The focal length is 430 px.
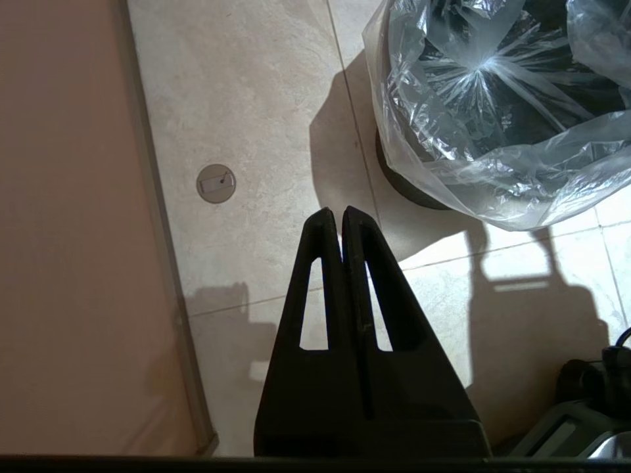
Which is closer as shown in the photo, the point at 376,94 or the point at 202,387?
the point at 376,94

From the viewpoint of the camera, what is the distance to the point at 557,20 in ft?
1.38

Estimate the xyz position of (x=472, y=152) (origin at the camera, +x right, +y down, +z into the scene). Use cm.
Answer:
(11.7, -6.3, 32.6)

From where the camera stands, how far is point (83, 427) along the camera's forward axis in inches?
12.92

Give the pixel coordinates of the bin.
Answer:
[405, 192]

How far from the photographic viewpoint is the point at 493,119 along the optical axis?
456 mm

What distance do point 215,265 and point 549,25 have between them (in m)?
0.49

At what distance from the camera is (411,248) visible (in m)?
0.62

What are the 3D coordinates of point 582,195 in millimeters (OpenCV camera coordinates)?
(190, -29, 311)

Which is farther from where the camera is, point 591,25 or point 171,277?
point 171,277

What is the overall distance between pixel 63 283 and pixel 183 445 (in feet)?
0.97

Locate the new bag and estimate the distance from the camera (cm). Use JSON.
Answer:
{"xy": [523, 98], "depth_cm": 44.9}

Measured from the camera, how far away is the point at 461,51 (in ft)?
1.40

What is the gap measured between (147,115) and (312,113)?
0.799 ft

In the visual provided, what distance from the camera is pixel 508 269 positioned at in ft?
2.02

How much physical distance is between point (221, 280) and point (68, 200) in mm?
279

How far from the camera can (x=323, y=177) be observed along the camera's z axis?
2.059ft

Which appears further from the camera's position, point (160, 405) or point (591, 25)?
point (160, 405)

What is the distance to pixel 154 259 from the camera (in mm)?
541
